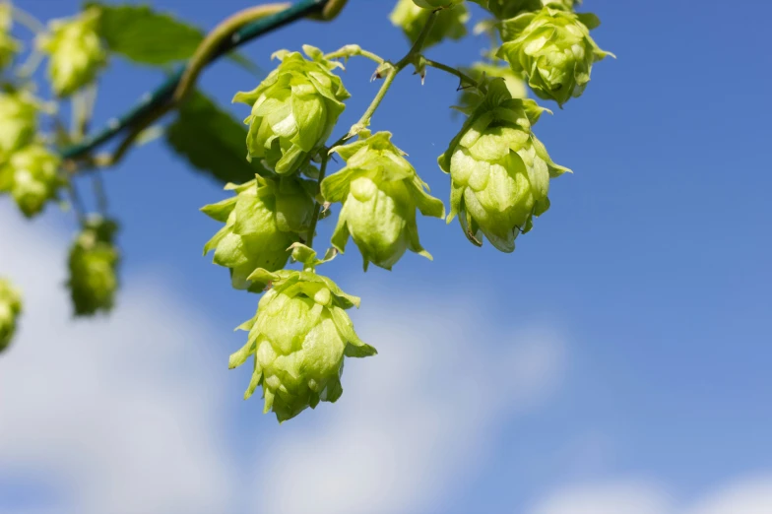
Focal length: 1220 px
From the lens, the green stem at (455,73) is about 257 millimetres away.
Measured point to point, the surface at (493,217) and the green stem at (455,73) are 40 millimetres apart.
The range from the camera to the surface at (525,32) is 255 millimetres.
From where the picture was taken, the surface at (271,197) is about 255 millimetres away.
The image puts the surface at (307,92) at a depth of 244 millimetres.
The surface at (493,217) is at a depth of 232 millimetres.
